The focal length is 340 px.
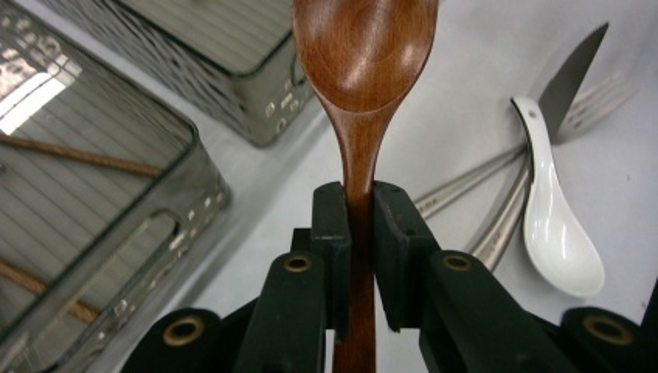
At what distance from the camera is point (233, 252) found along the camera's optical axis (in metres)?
0.200

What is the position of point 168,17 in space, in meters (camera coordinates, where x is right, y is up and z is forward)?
(-0.124, 0.130, 0.258)

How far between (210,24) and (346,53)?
0.219 meters

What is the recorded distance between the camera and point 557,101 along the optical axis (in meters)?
0.238

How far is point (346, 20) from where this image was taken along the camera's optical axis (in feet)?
0.267

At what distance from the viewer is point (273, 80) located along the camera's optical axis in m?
0.173

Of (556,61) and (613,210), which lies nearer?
(613,210)

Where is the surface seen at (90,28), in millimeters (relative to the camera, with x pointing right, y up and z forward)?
(-167, 111, 234)

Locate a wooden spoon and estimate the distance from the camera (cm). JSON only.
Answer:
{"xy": [365, 73], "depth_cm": 8.3}

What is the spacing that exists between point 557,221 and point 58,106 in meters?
0.333

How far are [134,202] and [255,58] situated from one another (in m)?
0.156

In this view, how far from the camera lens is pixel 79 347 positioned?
0.156 metres

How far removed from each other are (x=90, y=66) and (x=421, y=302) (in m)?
0.188

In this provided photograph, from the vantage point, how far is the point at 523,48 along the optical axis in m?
0.264

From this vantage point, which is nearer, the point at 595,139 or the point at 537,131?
the point at 537,131

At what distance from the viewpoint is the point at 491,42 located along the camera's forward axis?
265 mm

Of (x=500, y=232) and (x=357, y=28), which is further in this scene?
(x=500, y=232)

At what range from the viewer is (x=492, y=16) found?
27.5cm
